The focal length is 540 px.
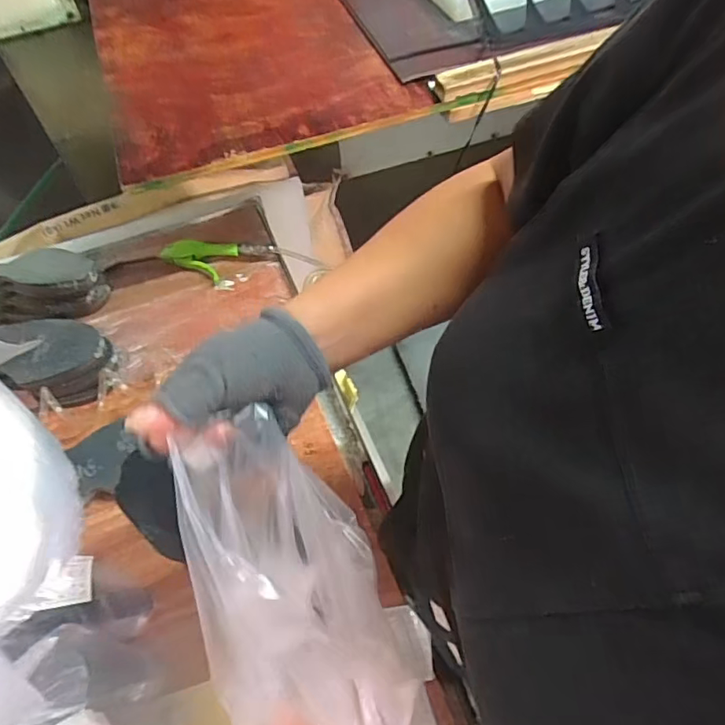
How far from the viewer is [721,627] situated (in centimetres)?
16.5

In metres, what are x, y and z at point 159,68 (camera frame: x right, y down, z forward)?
(-0.304, -0.440, 0.805)

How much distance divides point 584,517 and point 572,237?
11.1 centimetres

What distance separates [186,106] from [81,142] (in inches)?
23.87

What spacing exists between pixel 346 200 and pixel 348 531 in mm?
1312

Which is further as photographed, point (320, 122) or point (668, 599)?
point (320, 122)

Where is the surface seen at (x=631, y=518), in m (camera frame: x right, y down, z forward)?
(0.093, 0.054, 0.190)

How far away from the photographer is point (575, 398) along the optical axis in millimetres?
212

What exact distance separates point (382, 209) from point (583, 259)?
4.678 feet

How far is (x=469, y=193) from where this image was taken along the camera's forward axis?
0.366 m

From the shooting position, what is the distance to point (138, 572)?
611 mm

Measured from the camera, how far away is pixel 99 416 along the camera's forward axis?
0.740 m

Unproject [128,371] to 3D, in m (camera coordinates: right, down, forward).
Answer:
(-0.333, 0.012, 0.772)

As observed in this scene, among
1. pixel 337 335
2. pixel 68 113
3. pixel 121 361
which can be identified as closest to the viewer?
pixel 337 335

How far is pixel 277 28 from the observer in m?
0.831

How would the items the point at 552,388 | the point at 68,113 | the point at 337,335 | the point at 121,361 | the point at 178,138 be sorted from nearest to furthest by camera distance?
the point at 552,388 → the point at 337,335 → the point at 178,138 → the point at 121,361 → the point at 68,113

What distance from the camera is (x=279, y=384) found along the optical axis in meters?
0.314

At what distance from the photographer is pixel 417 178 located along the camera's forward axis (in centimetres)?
155.2

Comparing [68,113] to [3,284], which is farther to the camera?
[68,113]

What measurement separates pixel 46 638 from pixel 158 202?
978 mm

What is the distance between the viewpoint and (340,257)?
139.8 centimetres

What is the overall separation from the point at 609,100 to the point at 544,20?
0.757m

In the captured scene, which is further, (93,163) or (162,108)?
(93,163)
